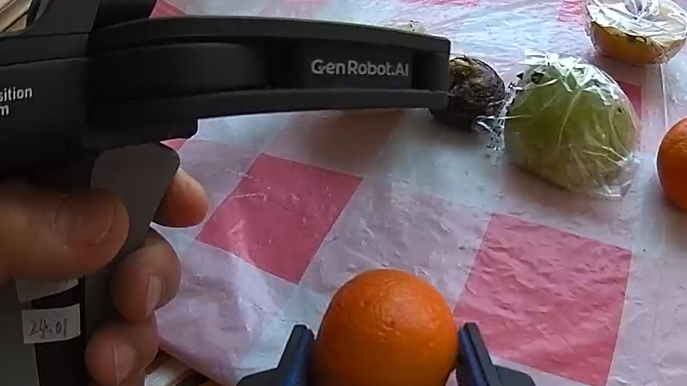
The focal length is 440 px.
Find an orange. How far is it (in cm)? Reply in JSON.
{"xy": [382, 357], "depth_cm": 9.7}
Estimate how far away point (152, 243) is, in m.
0.110
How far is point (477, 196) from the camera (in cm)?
17.1
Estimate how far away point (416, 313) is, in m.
0.103
